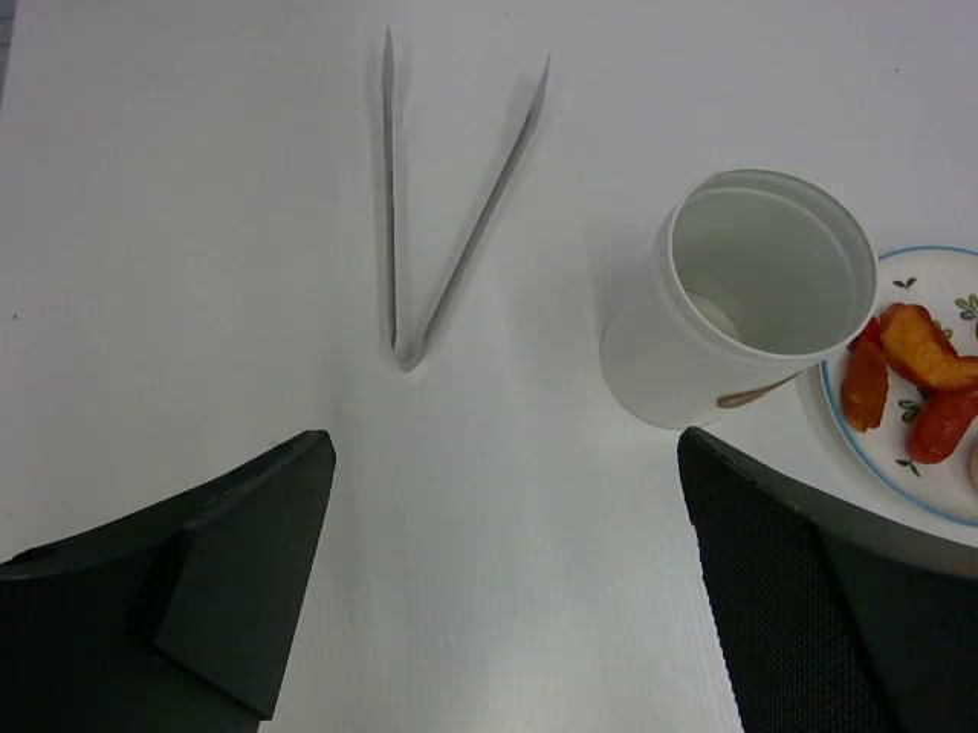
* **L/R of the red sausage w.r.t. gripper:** Right.
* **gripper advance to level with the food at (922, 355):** 18 cm.
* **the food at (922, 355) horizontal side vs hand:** Right.
